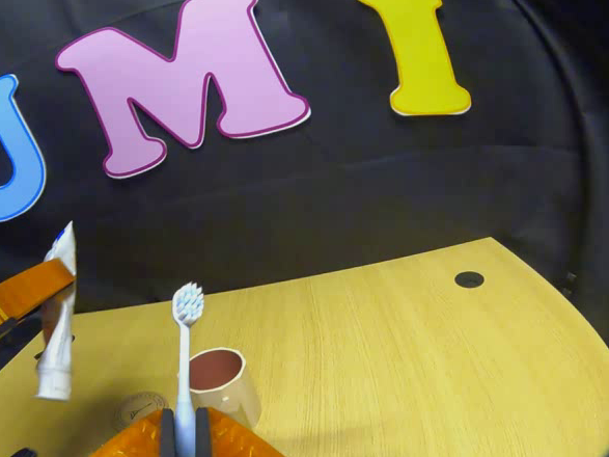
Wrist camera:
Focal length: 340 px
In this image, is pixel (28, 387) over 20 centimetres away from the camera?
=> yes
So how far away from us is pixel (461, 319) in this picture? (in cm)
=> 45.9 centimetres
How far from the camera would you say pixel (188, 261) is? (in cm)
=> 61.6 centimetres
